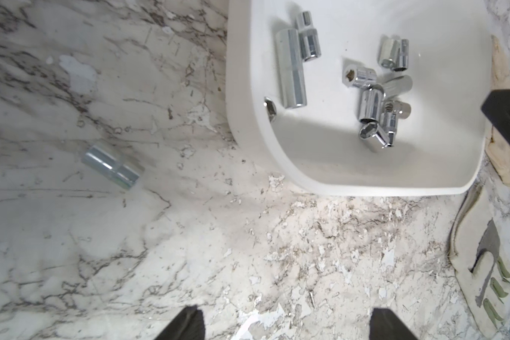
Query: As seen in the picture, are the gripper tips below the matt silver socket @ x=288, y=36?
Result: yes
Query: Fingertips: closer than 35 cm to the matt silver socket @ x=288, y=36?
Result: yes
